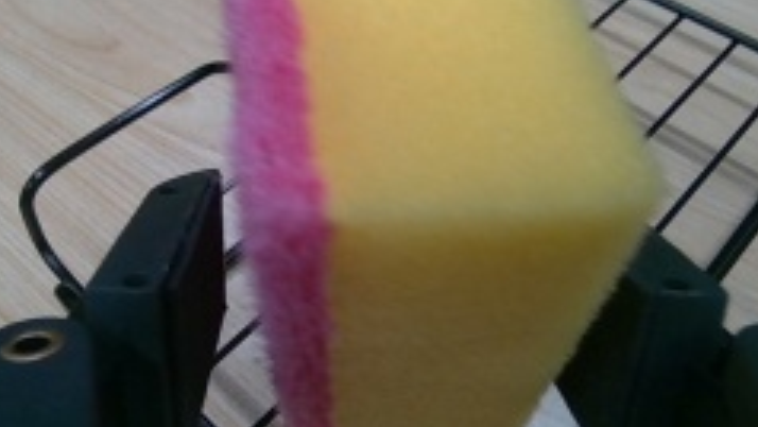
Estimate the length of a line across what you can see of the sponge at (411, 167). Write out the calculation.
Physical size ≈ 2.6 cm
Edges: (241, 176), (645, 155)
Apparent size = √((645 - 241)² + (176 - 155)²) = 405 px
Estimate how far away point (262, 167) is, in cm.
4.8
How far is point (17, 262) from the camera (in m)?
0.214
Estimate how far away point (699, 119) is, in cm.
23.6
